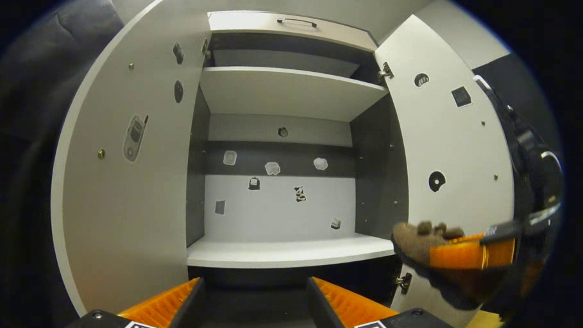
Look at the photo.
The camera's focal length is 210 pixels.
I'm trying to figure out if the dark bottom shelf located at (256, 316) or point (369, 97) is closer to the camera. Which?
dark bottom shelf located at (256, 316)
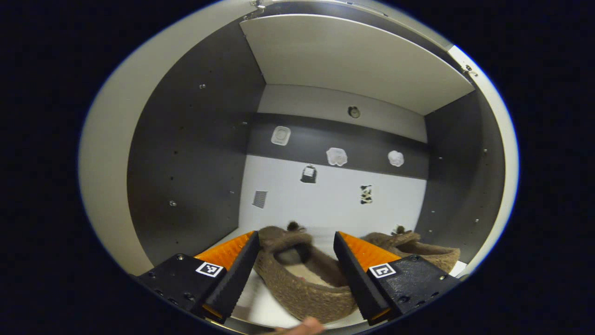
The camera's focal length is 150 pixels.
I'm trying to figure out if point (342, 154) or point (180, 224) is closer to the camera. Which?
point (180, 224)
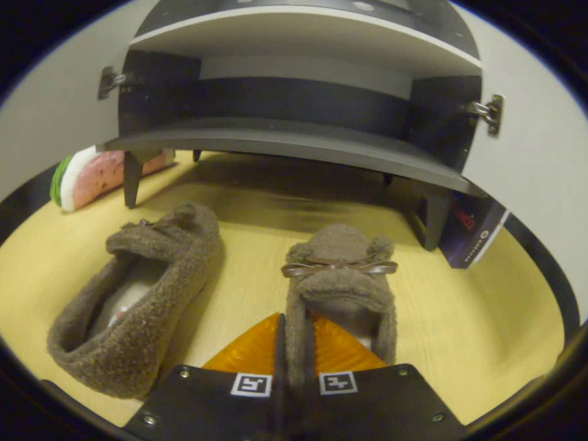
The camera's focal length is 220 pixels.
I'm trying to figure out if point (444, 124) or the open shoe cabinet located at (291, 145) is closer to the camera. Which?
open shoe cabinet located at (291, 145)
